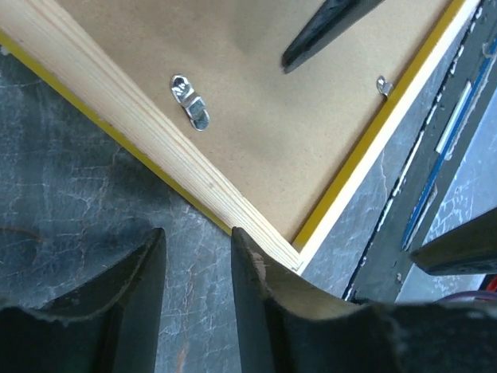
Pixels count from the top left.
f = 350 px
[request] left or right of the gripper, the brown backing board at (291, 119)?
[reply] Right.
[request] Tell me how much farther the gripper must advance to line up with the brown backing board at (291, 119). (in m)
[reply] About 0.053 metres.
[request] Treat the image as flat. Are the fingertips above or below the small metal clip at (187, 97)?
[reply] Below.
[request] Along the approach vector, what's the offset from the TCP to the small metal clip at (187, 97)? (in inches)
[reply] About 1.1 inches.
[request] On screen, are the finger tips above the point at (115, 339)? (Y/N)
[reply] Y.
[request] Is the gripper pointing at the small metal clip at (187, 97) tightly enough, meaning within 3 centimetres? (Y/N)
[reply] N.
